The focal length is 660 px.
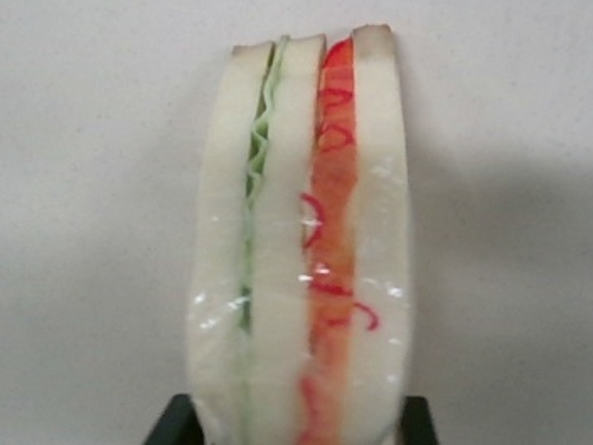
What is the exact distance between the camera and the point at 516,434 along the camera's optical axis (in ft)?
0.689

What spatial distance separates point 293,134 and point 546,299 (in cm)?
9.8

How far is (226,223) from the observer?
14.9 cm

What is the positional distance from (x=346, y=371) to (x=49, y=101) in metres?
0.132

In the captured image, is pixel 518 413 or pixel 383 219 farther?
pixel 518 413

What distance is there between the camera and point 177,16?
0.194 m

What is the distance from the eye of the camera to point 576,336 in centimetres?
19.9

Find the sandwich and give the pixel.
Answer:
(314, 292)

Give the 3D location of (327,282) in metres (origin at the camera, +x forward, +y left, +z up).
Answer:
(0.140, -0.007, -0.013)

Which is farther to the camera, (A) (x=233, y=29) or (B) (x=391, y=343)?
(A) (x=233, y=29)

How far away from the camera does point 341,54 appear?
0.177 m

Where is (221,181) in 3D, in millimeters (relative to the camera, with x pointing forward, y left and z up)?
(156, 17, 10)

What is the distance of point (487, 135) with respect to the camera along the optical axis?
0.617ft

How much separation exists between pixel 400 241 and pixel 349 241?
0.011 metres

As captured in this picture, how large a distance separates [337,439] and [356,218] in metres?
0.047

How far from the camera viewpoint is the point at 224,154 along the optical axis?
0.160 meters

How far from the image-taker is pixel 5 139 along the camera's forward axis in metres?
0.212

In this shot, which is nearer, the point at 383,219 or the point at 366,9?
the point at 383,219
